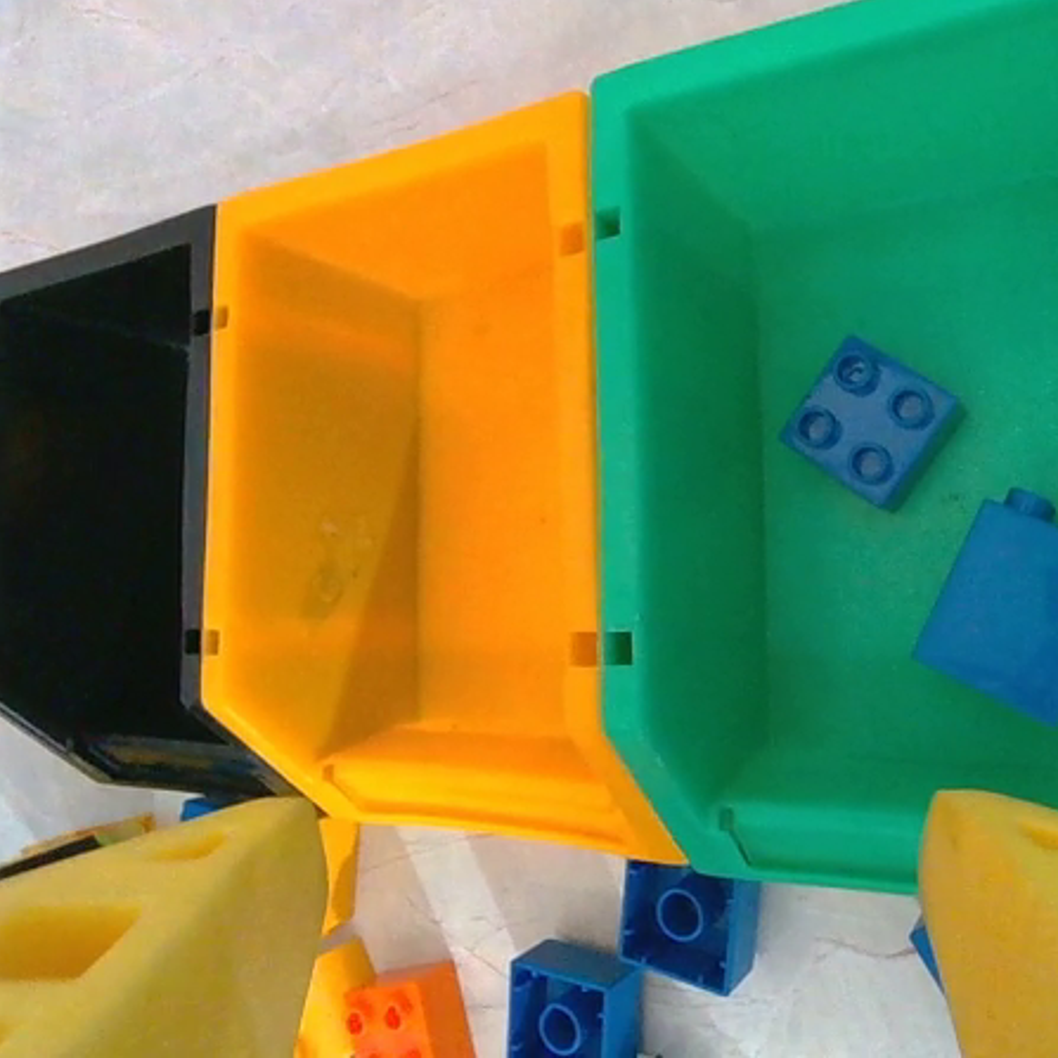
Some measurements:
[request] Looking at this photo, which side of the orange brick near 408,1011 holds the small blue studded plastic brick near 876,420, right or left?
[reply] right
[request] To have a horizontal scan of the image reach the orange brick near 408,1011 only after the small blue studded plastic brick near 876,420, should it begin at the left or right edge?
[reply] right
[request] If the small blue studded plastic brick near 876,420 were set centered on the yellow bin near 403,649, would some of the yellow bin near 403,649 still show around it when seen from above?
[reply] yes
